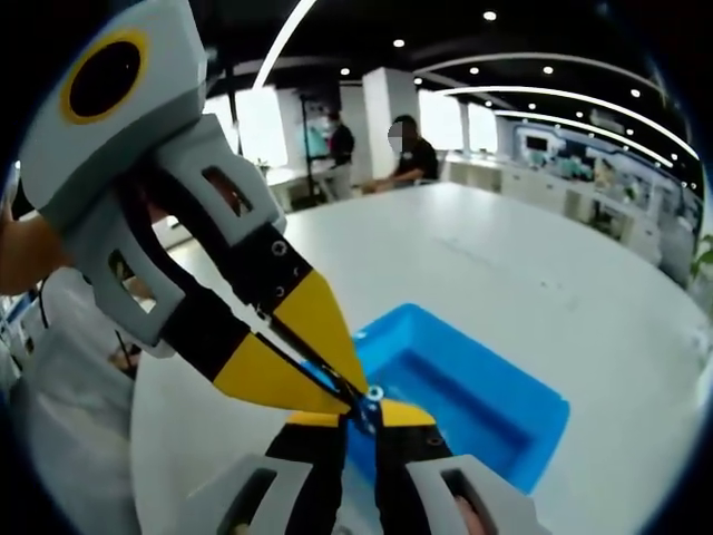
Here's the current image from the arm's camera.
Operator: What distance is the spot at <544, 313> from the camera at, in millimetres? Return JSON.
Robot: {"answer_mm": 241}
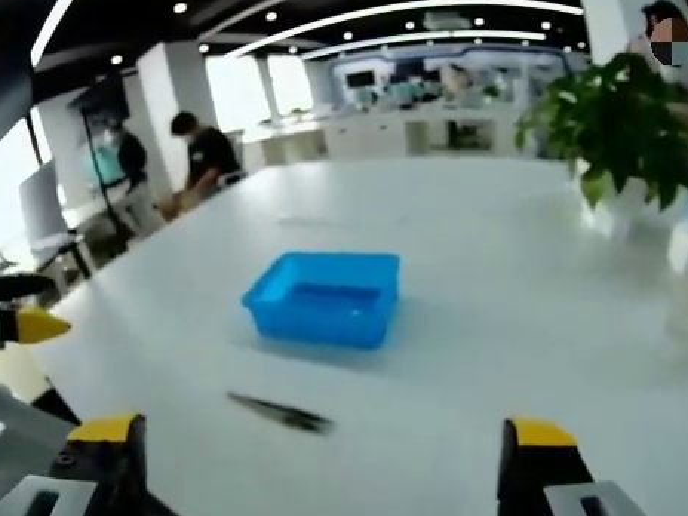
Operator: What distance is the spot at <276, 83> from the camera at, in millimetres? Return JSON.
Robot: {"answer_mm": 4910}
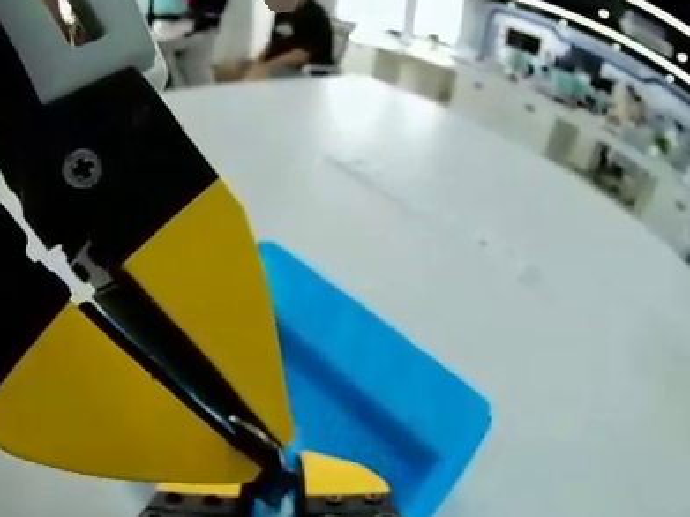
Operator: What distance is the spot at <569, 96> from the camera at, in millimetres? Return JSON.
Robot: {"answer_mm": 3935}
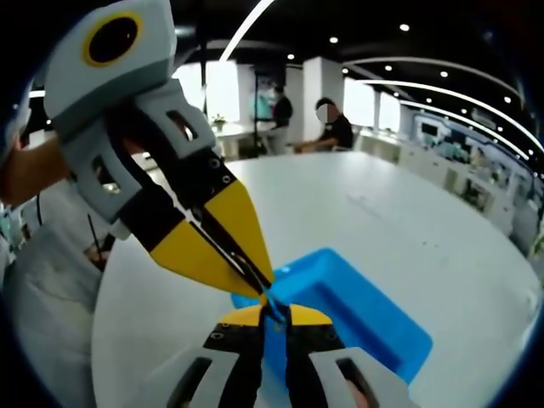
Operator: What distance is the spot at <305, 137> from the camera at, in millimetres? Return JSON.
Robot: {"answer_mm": 3680}
